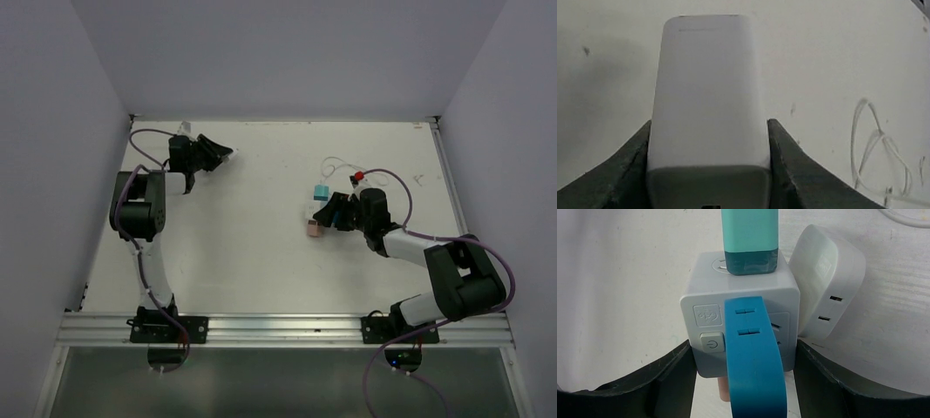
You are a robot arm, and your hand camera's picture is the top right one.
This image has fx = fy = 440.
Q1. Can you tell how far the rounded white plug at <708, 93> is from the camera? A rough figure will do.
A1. 12 cm

